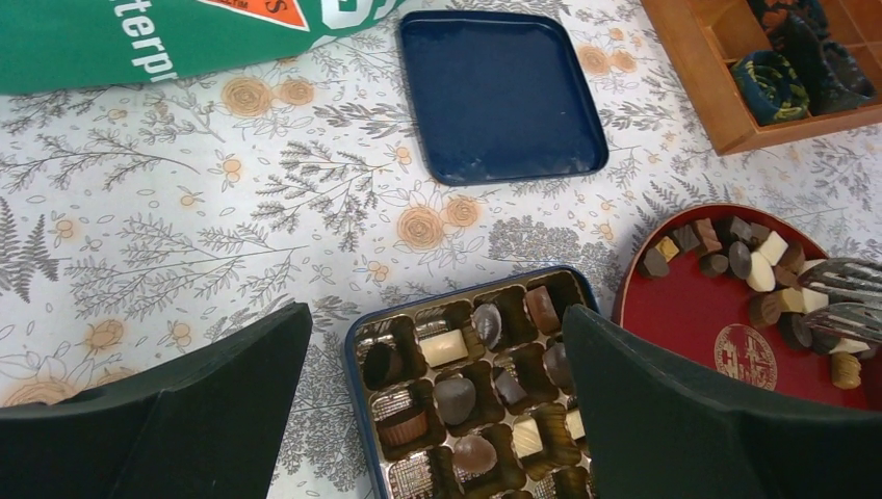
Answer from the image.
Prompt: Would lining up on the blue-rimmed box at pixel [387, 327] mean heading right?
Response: No.

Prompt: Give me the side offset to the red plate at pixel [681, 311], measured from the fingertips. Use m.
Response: Right 0.223 m.

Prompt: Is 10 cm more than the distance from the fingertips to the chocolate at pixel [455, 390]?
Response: No.

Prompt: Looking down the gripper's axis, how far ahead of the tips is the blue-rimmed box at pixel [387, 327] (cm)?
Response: Approximately 7.8 cm.

